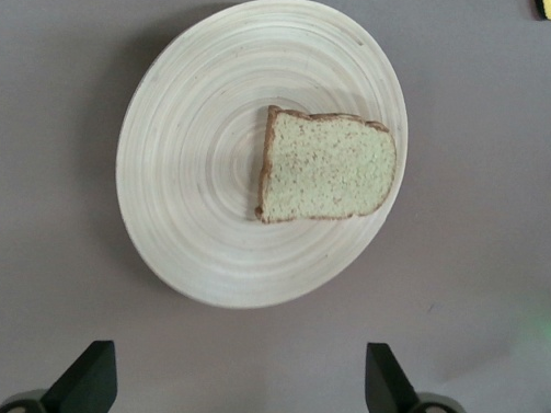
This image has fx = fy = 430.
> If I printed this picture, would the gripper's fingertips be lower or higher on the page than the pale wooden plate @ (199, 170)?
lower
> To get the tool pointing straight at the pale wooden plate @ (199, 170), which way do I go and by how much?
left by 5.5cm / up by 7.6cm
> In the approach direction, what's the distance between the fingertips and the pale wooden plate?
25.0cm
